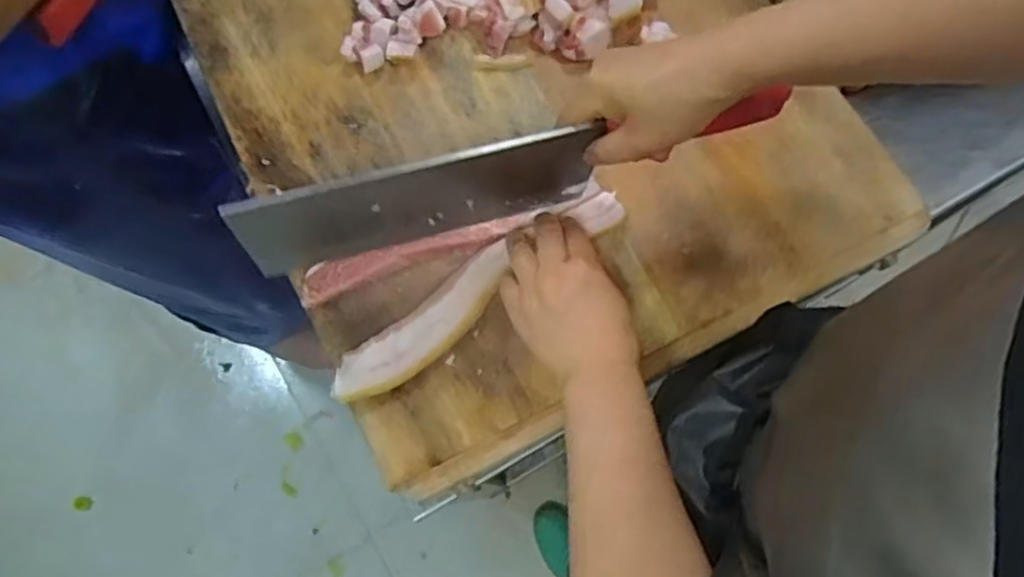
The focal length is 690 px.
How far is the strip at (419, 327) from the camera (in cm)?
49.5
